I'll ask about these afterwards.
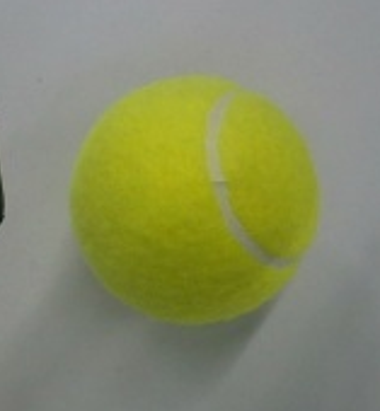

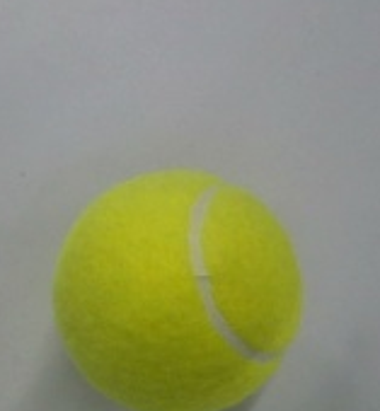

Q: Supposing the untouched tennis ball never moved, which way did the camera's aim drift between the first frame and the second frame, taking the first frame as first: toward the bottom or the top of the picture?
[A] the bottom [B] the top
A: [B] the top
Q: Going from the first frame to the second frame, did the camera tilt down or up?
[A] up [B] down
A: [A] up
